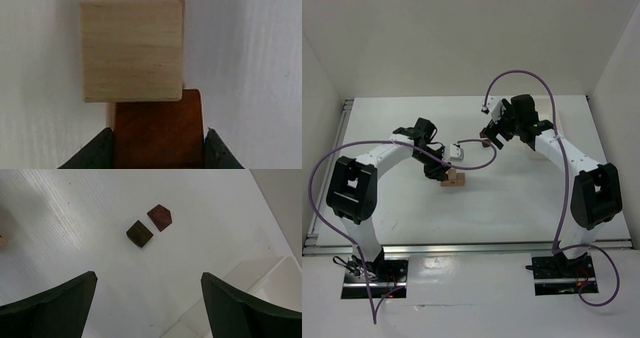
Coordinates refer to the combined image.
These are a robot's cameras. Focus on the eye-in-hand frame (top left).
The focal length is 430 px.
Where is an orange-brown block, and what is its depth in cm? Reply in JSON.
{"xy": [159, 121], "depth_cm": 14.0}
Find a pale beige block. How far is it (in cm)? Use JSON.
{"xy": [133, 48], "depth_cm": 12.5}
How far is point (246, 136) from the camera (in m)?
0.211
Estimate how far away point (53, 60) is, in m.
0.196
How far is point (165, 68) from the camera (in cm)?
12.7
